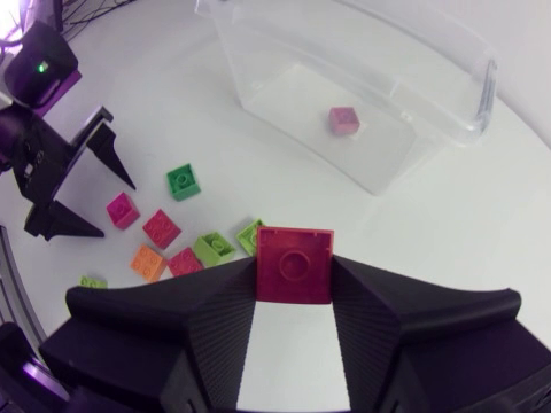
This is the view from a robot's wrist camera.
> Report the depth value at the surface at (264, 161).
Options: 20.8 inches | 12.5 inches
12.5 inches
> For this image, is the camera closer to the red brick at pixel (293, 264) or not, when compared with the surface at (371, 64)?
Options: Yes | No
Yes
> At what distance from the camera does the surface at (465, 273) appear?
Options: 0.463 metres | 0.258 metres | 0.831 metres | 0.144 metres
0.258 metres
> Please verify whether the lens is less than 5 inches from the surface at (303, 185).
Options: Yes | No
No
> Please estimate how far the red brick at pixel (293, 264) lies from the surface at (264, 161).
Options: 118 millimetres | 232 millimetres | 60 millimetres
232 millimetres
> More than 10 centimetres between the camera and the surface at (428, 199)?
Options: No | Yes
Yes
